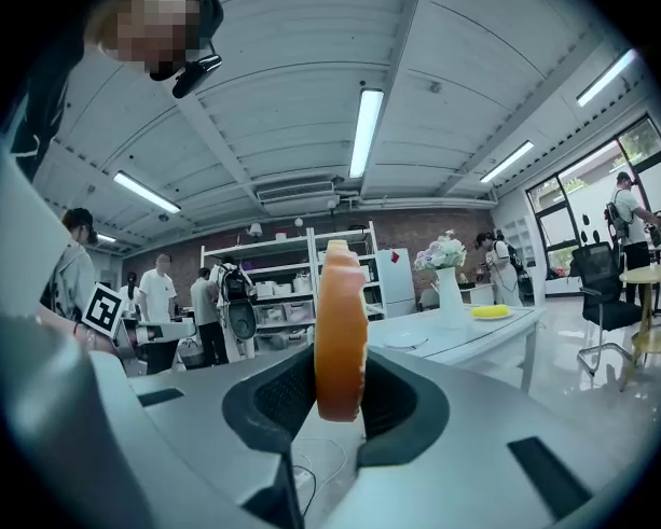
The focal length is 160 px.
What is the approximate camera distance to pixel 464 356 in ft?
1.017

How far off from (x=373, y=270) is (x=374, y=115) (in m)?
2.088

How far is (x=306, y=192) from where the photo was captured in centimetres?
253.6

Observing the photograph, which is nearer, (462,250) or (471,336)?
(471,336)

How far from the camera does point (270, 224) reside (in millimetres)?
3206

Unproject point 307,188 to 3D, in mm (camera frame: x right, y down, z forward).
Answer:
(-377, -1253, 2514)

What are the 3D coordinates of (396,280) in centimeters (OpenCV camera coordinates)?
(103.8, 25.7, 244.5)

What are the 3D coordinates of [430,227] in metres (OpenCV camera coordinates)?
(2.233, -0.826, 3.225)

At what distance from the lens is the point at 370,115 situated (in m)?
1.175

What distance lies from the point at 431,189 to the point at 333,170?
2363 millimetres

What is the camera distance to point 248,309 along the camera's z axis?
1.721 m

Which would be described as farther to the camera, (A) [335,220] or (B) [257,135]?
(A) [335,220]

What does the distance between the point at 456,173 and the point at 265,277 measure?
3.969 meters

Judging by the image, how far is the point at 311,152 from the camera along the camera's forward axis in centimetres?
205.4

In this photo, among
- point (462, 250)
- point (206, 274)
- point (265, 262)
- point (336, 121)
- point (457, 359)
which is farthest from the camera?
point (265, 262)

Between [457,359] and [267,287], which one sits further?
[267,287]

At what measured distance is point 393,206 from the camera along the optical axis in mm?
3065

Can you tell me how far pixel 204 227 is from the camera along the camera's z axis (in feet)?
10.381

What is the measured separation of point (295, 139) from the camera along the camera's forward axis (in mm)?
1792

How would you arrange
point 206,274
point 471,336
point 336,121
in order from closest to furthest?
point 471,336
point 336,121
point 206,274

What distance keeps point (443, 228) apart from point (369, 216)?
179.5 cm

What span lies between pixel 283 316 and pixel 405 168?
323.5cm

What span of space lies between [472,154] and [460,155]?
249 millimetres
